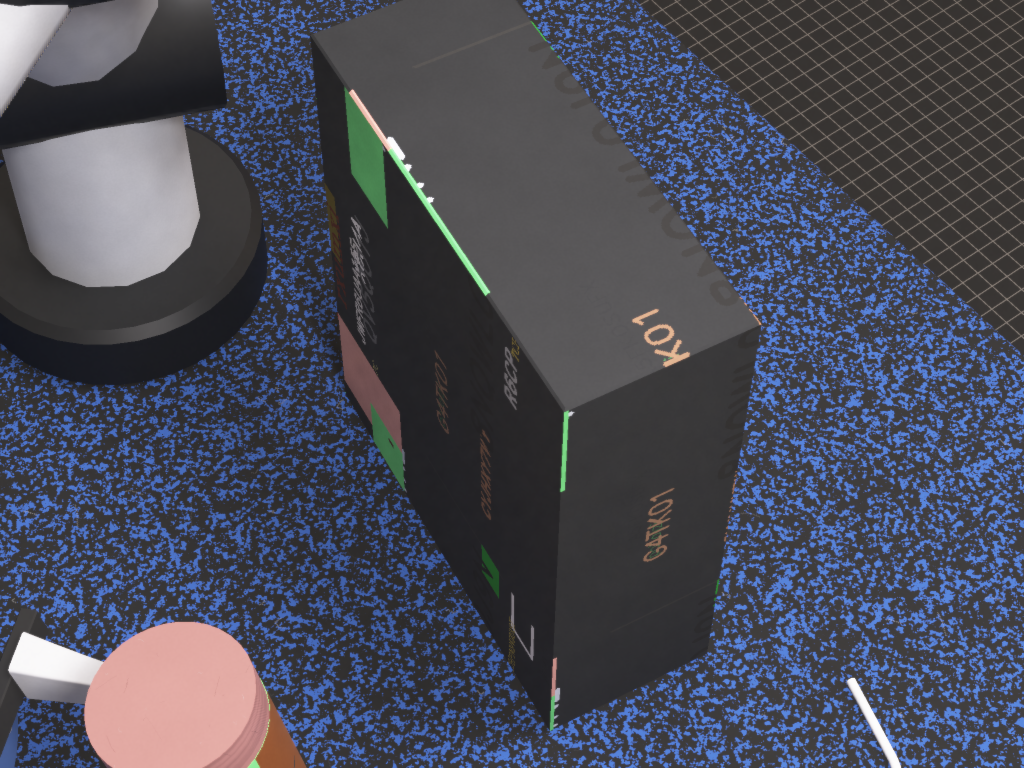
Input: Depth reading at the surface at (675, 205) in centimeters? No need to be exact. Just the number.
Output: 92
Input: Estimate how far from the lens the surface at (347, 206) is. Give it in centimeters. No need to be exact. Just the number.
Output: 74
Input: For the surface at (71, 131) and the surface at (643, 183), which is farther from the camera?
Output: surface at (71, 131)
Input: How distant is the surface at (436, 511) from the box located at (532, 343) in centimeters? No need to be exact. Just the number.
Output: 19
